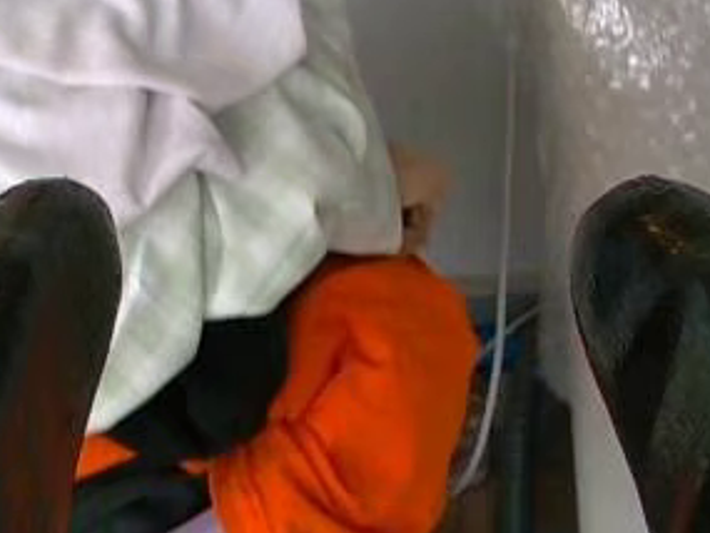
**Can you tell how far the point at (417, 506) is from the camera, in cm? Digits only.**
47.7

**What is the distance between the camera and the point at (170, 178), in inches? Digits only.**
14.2

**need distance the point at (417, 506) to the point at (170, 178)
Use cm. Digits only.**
20.5

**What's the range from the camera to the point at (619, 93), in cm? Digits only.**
45.2

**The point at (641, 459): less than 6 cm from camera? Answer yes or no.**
no

